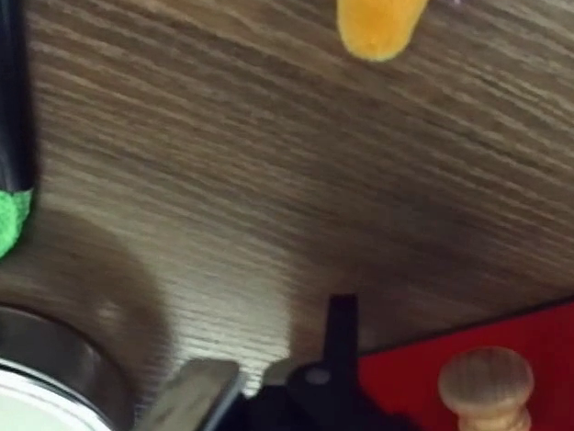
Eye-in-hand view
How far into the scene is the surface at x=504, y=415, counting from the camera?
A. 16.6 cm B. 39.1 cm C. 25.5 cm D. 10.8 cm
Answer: A
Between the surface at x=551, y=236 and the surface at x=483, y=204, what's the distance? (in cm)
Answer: 2.6 cm
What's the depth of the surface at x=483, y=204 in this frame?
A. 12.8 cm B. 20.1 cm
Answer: B
